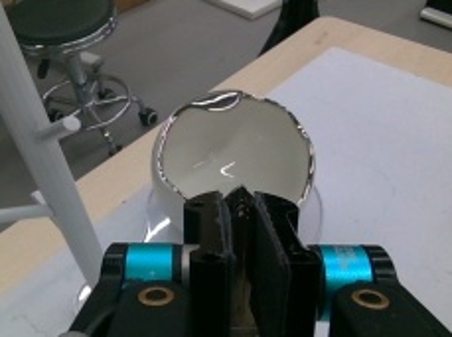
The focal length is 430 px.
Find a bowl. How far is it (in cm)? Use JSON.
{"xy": [231, 144], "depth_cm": 40.0}
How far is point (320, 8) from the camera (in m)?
2.00
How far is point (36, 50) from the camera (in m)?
1.10
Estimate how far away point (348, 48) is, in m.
0.64
